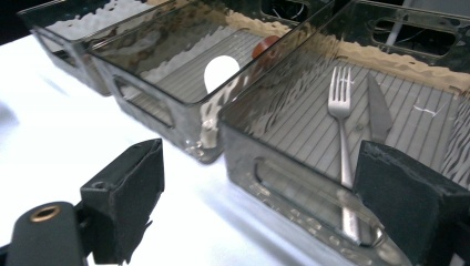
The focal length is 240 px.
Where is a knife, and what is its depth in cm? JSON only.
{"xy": [379, 109], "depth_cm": 26.3}
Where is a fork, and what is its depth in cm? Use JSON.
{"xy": [338, 100], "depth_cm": 27.3}
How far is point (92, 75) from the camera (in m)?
0.290
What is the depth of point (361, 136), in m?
0.241
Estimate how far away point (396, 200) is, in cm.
7.5
